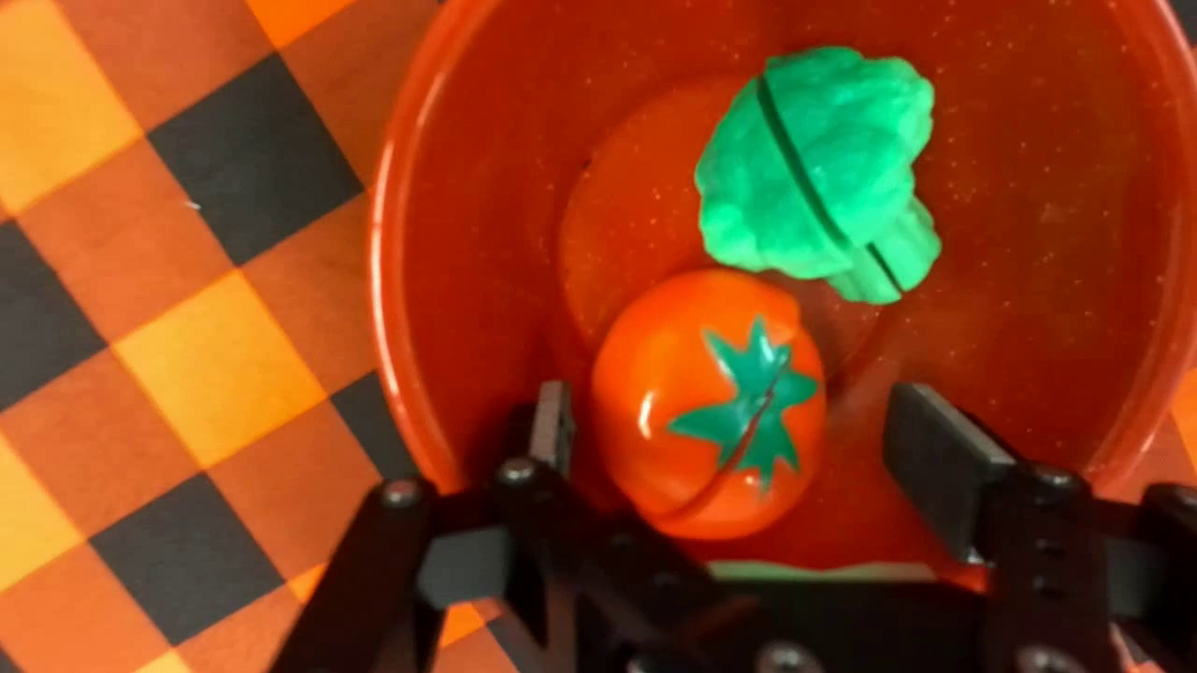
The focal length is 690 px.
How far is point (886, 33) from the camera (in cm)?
15.2
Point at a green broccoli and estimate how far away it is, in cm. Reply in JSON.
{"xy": [814, 158], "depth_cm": 13.1}
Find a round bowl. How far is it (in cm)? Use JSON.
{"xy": [385, 243], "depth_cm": 14.0}
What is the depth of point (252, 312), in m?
0.194
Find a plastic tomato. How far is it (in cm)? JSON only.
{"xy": [654, 403], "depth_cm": 15.5}
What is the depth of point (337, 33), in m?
0.181
